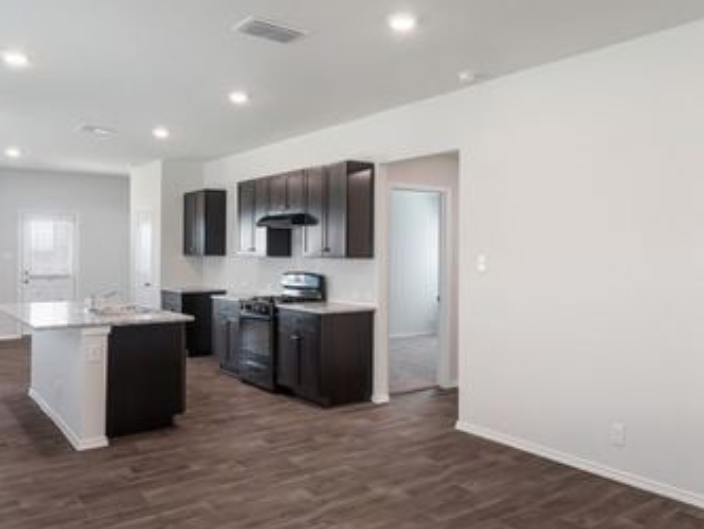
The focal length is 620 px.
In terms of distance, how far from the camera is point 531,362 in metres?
4.49

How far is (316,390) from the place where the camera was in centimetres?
578

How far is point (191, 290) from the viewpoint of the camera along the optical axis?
8.70m

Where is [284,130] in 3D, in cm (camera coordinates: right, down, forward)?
(-73, -145, 664)

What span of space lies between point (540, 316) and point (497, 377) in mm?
626

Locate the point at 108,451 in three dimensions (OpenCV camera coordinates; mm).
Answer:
(-1740, 1333, 4517)

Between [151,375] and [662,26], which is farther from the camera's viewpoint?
[151,375]

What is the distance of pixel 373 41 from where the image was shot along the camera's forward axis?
3777 millimetres

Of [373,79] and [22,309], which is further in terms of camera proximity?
[22,309]

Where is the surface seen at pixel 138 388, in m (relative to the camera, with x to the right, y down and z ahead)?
(-1.67, 0.96, 4.90)

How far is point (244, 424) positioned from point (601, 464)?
275 cm

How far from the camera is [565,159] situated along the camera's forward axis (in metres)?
4.22

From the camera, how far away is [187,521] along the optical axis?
3.36 meters

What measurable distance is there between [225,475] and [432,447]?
1.51m

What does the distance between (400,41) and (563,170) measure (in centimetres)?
144

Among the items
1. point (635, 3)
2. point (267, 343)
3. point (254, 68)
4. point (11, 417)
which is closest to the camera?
point (635, 3)

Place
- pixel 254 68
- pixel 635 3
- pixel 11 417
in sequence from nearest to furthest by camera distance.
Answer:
pixel 635 3 < pixel 254 68 < pixel 11 417

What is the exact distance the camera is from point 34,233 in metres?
10.2

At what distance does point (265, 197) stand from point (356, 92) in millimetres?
2528

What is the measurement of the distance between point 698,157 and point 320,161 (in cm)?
399

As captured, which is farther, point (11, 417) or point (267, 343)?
point (267, 343)

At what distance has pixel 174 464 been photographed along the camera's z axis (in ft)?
13.9

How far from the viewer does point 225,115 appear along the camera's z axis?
5858 millimetres
